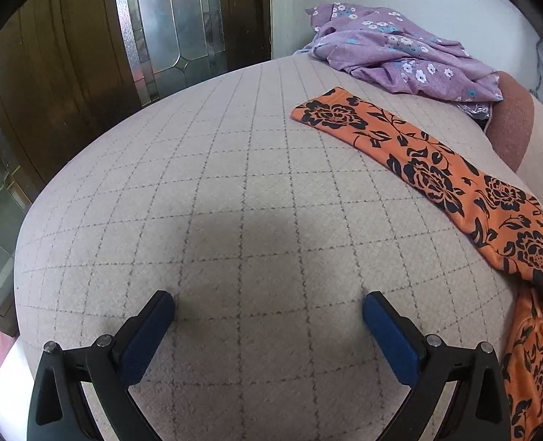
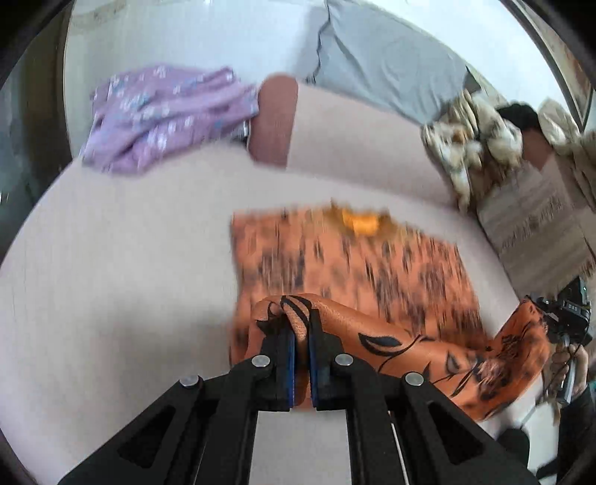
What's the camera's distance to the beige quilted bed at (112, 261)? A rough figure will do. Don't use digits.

twenty-five centimetres

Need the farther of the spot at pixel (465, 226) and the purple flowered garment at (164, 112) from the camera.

the spot at pixel (465, 226)

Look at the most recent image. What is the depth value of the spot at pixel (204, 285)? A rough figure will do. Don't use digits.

twenty-eight centimetres

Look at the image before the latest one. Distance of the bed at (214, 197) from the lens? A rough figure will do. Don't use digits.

sixteen centimetres

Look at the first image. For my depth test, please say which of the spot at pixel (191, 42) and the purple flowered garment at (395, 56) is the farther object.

the spot at pixel (191, 42)

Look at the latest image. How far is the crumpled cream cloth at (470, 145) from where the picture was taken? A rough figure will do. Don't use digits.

fifty-four centimetres

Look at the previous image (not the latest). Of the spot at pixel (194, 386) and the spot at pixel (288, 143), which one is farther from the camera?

the spot at pixel (288, 143)

